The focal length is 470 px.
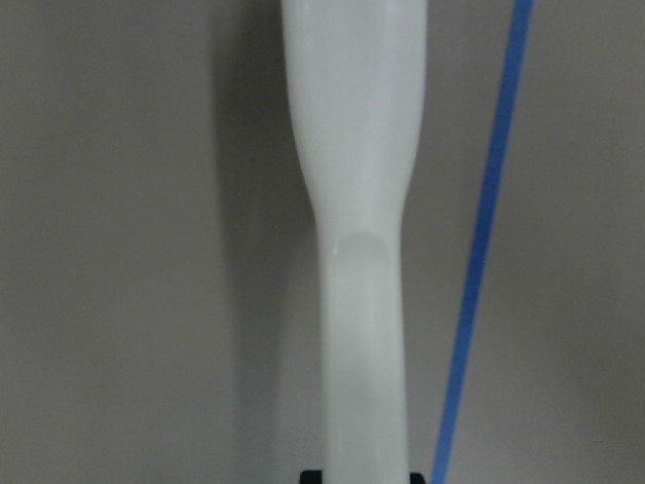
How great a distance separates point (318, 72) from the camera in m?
0.141

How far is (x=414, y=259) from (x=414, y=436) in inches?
4.68

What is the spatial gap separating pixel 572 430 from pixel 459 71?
244 millimetres

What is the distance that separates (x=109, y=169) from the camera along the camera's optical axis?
0.253 m

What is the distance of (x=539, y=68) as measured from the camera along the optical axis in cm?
25.6

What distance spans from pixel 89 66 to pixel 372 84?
172 millimetres

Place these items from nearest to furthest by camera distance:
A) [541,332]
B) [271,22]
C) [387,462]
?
1. [387,462]
2. [271,22]
3. [541,332]

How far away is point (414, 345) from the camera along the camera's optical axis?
0.291 metres

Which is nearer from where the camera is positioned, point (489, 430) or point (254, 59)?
point (254, 59)

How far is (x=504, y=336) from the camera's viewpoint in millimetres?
295

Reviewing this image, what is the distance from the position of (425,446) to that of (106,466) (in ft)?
0.665

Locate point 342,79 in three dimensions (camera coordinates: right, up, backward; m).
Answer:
(0.006, 0.048, -0.139)

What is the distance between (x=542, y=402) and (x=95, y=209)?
29.7 centimetres

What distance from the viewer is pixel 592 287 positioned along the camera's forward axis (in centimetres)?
29.1

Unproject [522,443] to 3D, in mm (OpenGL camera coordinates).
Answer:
(132, -134, -315)

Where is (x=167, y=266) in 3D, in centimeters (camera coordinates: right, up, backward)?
(-8.7, -1.4, -26.8)

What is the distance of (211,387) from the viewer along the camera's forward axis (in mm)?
288

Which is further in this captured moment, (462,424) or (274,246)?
(462,424)

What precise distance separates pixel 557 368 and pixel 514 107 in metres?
0.167

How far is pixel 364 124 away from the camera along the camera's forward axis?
139 mm

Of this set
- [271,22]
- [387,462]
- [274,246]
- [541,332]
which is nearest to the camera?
[387,462]

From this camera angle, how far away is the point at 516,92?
258 mm
